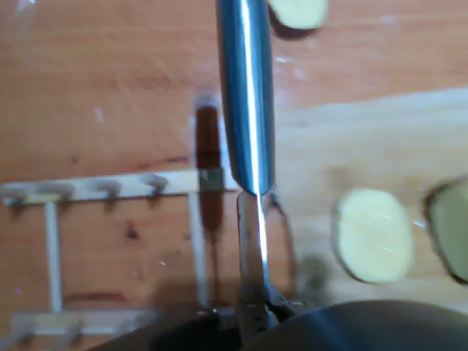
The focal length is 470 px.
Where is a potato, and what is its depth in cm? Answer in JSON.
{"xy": [374, 237], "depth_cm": 35.8}
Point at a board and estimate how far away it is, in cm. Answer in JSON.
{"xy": [395, 144], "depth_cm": 37.5}
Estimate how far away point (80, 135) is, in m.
0.391
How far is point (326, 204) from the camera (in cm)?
37.5
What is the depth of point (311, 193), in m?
0.377
